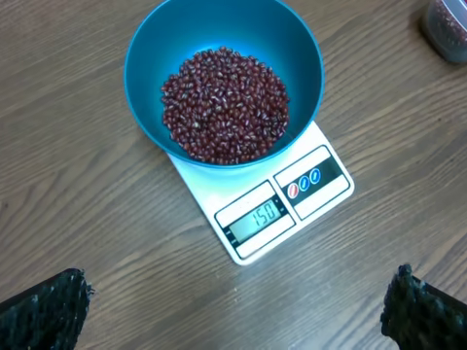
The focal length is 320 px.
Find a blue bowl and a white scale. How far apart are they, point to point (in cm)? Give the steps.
Blue bowl: pixel (257, 27), depth ≈ 31.0 cm
White scale: pixel (262, 199), depth ≈ 32.6 cm
Gap across the image ≈ 17.1 cm
Depth gap = 32.6 - 31.0 = 1.6 cm
Distance = √(gap across the image² + depth gap²) = √(17.1² + 1.6²) = 17.2 cm
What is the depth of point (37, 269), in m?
0.319
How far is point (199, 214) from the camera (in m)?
0.339
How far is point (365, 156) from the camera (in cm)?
36.4
